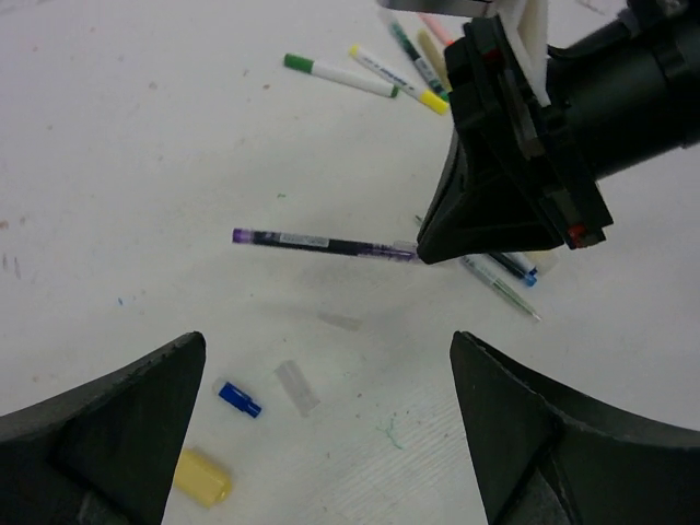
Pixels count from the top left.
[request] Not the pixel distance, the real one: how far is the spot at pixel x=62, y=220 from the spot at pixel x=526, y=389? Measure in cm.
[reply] 39.0 centimeters
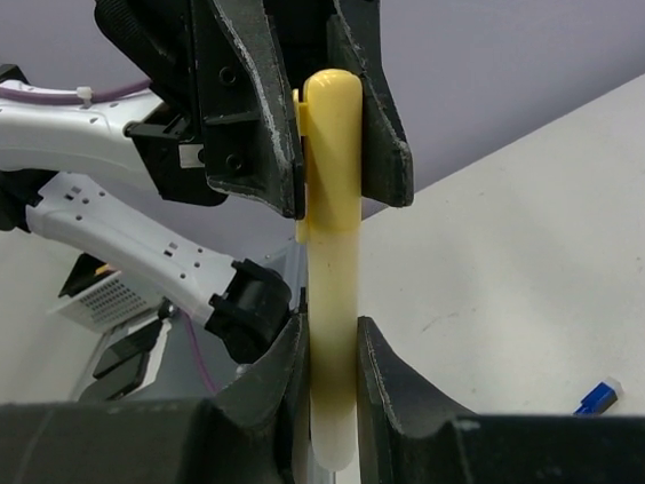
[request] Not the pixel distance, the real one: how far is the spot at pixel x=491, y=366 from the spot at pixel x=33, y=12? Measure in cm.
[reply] 67.4 centimeters
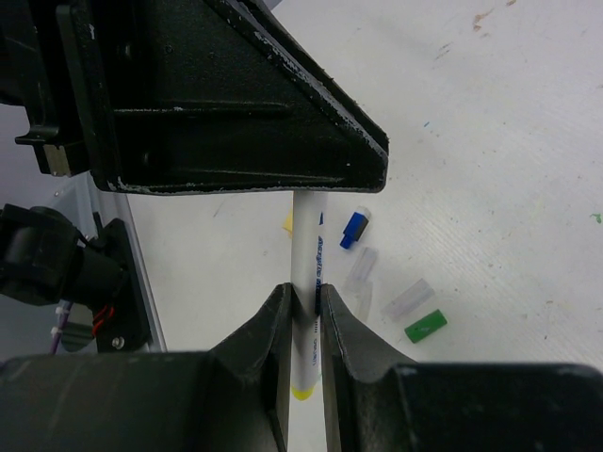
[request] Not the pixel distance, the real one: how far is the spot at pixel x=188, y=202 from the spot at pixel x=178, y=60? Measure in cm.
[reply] 38.4 centimeters
